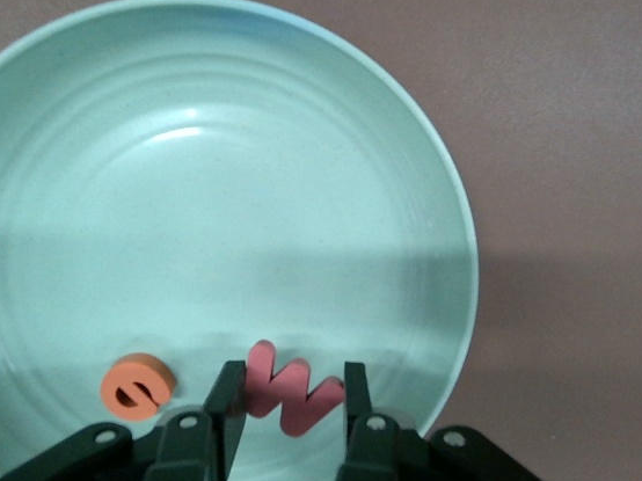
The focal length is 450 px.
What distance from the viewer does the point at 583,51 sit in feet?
0.59

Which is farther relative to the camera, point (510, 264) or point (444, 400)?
point (510, 264)

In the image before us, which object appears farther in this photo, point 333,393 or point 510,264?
point 510,264

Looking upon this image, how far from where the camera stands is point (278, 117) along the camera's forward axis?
16.9cm

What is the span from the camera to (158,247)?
0.17m

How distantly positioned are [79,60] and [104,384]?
12.0cm

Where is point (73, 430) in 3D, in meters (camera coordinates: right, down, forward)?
(-0.098, 0.075, 0.179)

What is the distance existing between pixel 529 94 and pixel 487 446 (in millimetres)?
139

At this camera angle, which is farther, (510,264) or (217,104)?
(510,264)

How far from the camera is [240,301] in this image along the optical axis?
181mm

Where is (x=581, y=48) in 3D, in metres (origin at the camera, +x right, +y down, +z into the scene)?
(0.107, -0.079, 0.179)

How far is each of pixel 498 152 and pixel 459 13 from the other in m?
0.06

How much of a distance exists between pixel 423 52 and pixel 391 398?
0.454 feet

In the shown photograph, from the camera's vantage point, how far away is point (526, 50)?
178 mm

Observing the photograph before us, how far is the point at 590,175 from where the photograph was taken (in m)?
0.19

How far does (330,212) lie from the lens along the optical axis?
0.18 metres

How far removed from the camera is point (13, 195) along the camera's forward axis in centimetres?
16.3

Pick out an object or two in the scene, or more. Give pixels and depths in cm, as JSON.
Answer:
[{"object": "pale green plate", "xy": [208, 180], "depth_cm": 17.2}]
